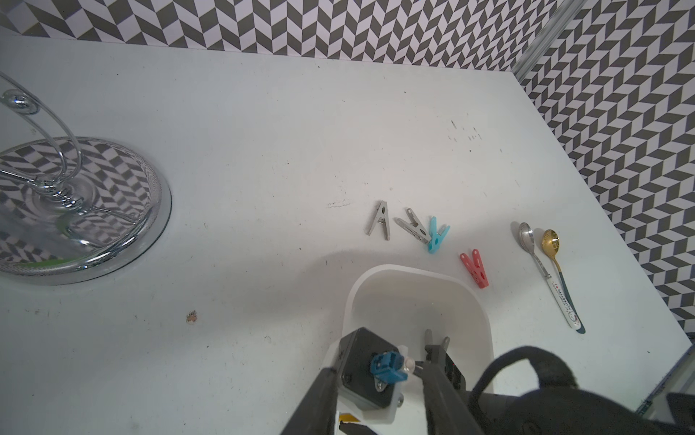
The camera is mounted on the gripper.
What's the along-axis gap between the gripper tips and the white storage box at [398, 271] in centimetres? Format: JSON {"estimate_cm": 16.4}
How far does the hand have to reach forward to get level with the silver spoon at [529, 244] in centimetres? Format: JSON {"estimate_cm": 31.0}
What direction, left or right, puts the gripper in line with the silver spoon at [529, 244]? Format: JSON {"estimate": "right"}
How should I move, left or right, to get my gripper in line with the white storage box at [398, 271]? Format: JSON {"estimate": "right"}
